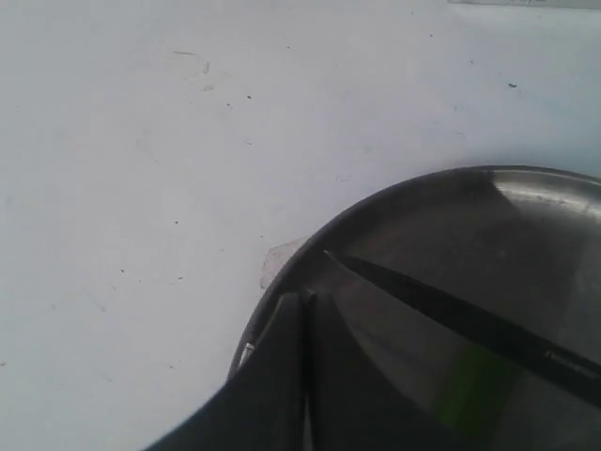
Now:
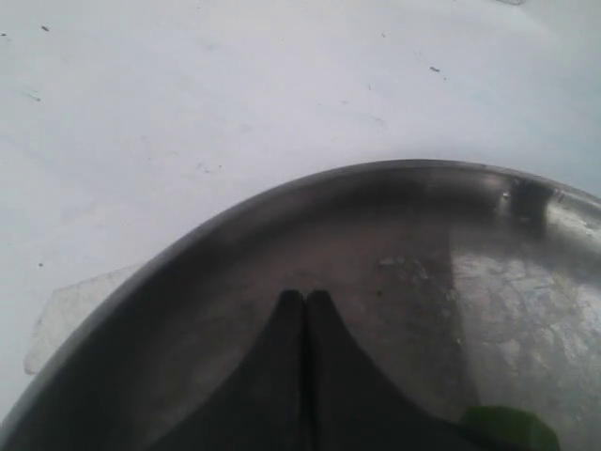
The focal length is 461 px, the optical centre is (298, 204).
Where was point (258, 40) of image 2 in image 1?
[376, 83]
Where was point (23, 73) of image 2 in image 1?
[241, 128]
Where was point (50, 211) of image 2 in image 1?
[262, 208]
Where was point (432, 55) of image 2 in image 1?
[511, 74]
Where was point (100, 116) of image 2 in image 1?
[282, 150]
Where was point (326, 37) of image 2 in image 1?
[425, 72]
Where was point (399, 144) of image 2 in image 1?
[474, 150]
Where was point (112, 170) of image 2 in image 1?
[291, 182]
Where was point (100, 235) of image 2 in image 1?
[287, 220]
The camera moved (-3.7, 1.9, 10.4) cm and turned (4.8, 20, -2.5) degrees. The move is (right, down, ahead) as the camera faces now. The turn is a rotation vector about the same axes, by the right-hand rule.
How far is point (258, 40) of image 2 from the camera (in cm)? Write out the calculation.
Match in image 1: (376, 83)
Lens distortion: small
With the camera's turn undone = (376, 83) rotated by (-4.8, -20, 2.5) degrees = (218, 124)
Disparity in y = 124 - 40 = 84 px
Pixels from centre = 124 - 204 = -80 px
Depth = (focal length * move down - pixels from centre * move ahead) / disparity = (461 * 1.9 - (-80) * 10.4) / 84 = (875.9 - (-832)) / 84 = 1707.9 / 84 = 20.3 cm
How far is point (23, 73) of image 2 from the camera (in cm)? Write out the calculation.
Match in image 1: (241, 128)
Lens distortion: small
With the camera's turn undone = (241, 128) rotated by (-4.8, -20, 2.5) degrees = (67, 155)
Disparity in y = 155 - 73 = 82 px
Pixels from centre = 155 - 204 = -49 px
Depth = (focal length * move down - pixels from centre * move ahead) / disparity = (461 * 1.9 - (-49) * 10.4) / 82 = (875.9 - (-509.6)) / 82 = 1385.5 / 82 = 16.9 cm
